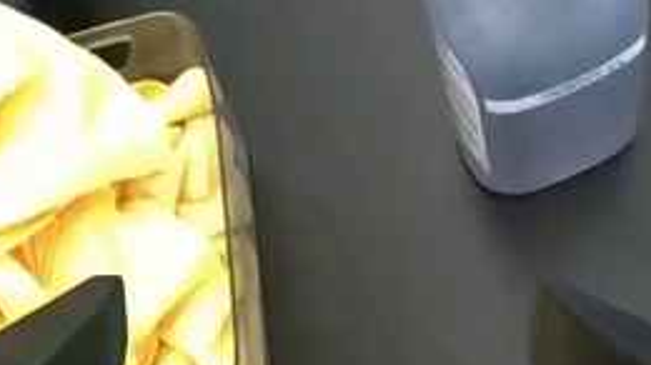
distance from camera to the spot at [176, 326]?
14.6 inches
I want to know how far the spot at [63, 13] is from the camera.
24.2 inches
How far is the spot at [106, 91] to the spot at [361, 201]?
7.0 inches
Hey, which is nearer the camera, the spot at [617, 246] or the spot at [106, 91]?
the spot at [106, 91]
How much distance separates the camera from the spot at [577, 253]?
17.3 inches
Report the depth value at the spot at [619, 193].
17.7 inches
Tell me how far into the scene the spot at [361, 201] sits, measured from the camera.
19.0 inches
Please compute the straight-line distance between the spot at [617, 246] and the spot at [619, 193].
1.2 inches
